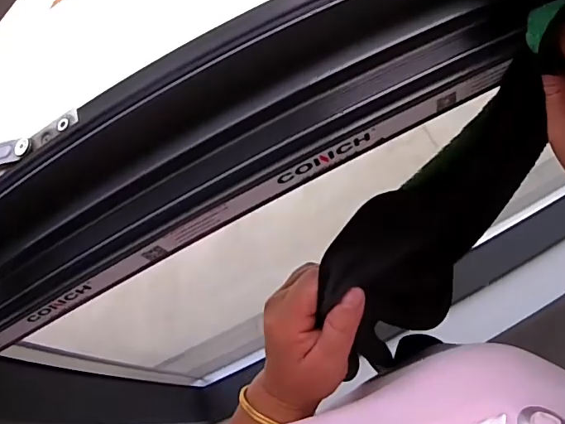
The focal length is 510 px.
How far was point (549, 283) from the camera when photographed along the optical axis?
3.245 ft

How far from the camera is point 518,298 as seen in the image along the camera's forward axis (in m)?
0.999

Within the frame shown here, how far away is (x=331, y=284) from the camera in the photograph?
1.085ft

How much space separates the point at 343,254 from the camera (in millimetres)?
333

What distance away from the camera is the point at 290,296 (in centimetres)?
34.4

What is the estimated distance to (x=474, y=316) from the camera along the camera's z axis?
3.324 feet

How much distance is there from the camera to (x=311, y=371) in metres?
0.342

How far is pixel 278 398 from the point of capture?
36.2cm
